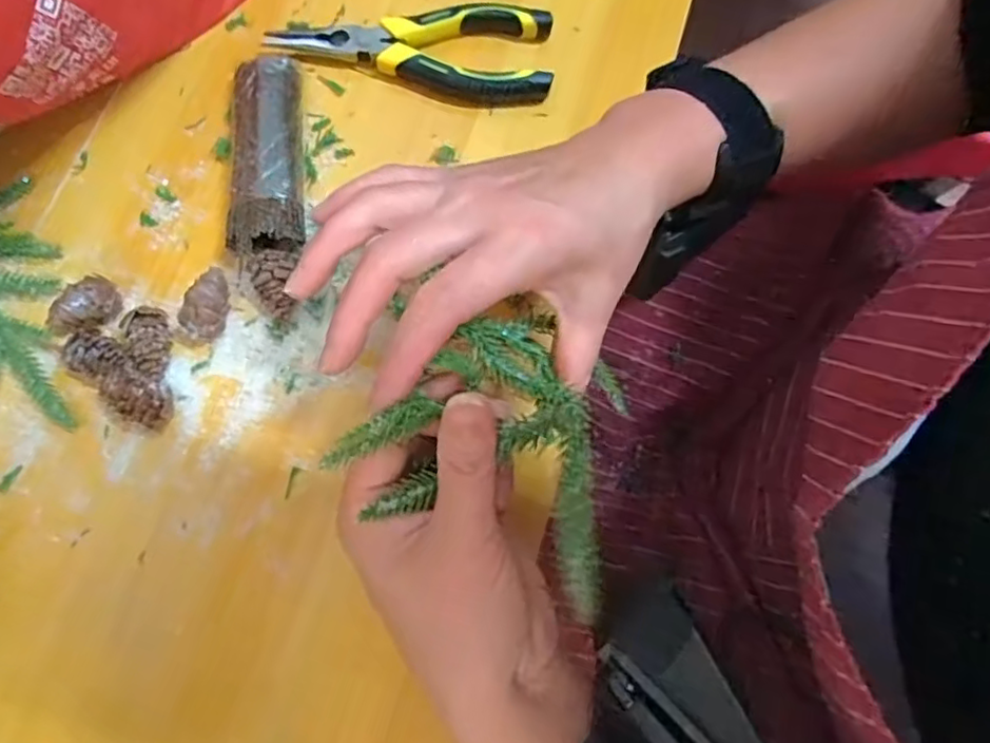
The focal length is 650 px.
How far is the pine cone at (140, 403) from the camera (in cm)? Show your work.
Edges: (99, 383), (173, 414)
True size across the line of sight ≈ 3.7 cm
Size in pixels = √((173 − 99)² + (414 − 383)²) = 80 px
Distance from the camera = focal length × true size / size in pixels = 650 × 3.7 / 80 = 30.1 cm
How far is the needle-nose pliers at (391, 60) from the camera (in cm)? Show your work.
Edges: (263, 38), (548, 38)
True size across the line of sight ≈ 16.0 cm
Size in pixels = 548 − 263 = 285 px
Distance from the camera = focal length × true size / size in pixels = 650 × 16.0 / 285 = 36.5 cm
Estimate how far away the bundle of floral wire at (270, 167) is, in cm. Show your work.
Edges: (267, 55), (267, 241)
True size across the line of sight ≈ 9.7 cm
Size in pixels = 241 − 55 = 186 px
Distance from the camera = focal length × true size / size in pixels = 650 × 9.7 / 186 = 33.9 cm
